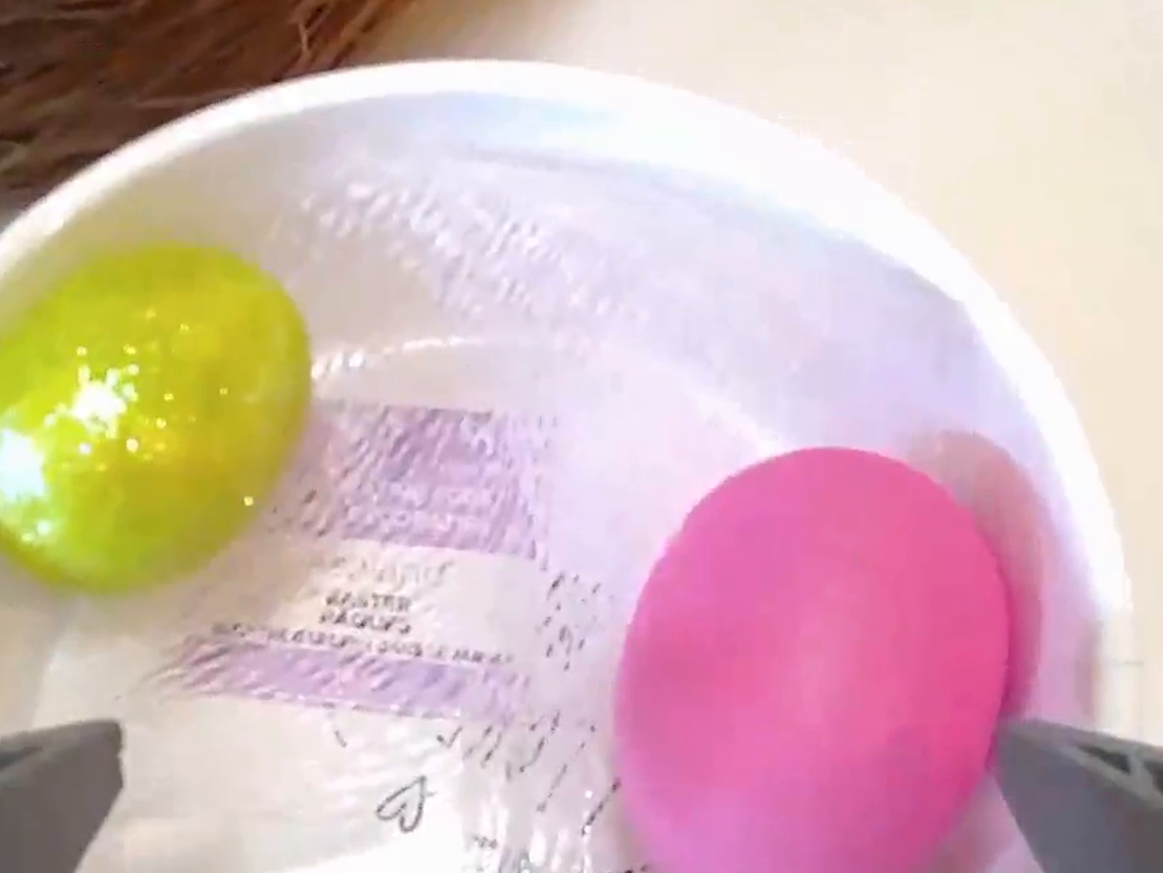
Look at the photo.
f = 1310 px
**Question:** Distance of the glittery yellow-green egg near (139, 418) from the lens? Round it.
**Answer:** I'd say 14 cm.

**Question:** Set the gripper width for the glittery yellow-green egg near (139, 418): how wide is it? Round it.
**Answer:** 4 cm

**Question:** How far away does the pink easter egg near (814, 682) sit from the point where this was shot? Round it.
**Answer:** Its depth is about 13 cm.

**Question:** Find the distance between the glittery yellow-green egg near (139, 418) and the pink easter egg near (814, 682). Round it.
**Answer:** Best guess: 8 cm.

